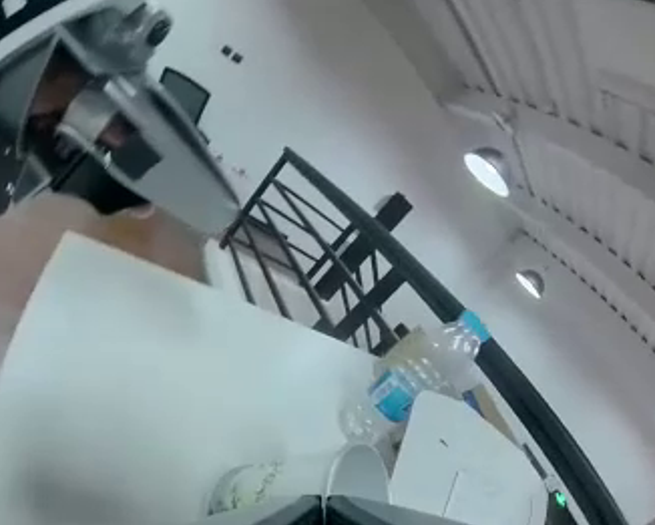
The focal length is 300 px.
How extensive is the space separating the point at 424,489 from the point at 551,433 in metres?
0.50

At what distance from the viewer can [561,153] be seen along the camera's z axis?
8.306 feet

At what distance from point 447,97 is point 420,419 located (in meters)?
4.37

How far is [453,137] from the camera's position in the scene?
408.1 centimetres

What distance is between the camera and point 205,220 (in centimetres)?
17.3

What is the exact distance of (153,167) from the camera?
142 mm

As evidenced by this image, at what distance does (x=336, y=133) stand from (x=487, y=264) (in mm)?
3989

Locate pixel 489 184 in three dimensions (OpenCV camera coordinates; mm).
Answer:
(1555, -822, 2856)

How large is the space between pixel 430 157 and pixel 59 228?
4145 millimetres

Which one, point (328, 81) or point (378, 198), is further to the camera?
point (378, 198)

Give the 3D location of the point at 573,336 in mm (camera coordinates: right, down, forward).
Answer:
(4145, 997, 4192)

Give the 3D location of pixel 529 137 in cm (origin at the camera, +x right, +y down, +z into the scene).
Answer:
(201.7, -137.2, 283.7)

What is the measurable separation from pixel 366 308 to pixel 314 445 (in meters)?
0.81

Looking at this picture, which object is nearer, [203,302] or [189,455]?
[189,455]

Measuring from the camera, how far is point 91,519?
0.357 ft

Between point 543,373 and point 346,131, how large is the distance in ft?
15.61

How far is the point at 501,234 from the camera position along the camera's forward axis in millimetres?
5420

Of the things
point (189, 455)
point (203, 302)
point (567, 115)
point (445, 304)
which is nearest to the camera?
point (189, 455)

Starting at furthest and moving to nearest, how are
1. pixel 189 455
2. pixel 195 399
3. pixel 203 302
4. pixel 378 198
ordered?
1. pixel 378 198
2. pixel 203 302
3. pixel 195 399
4. pixel 189 455

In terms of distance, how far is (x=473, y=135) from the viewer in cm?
409.6

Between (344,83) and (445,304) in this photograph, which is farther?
(344,83)

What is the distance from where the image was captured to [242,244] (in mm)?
2405

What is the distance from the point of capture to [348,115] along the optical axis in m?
3.55
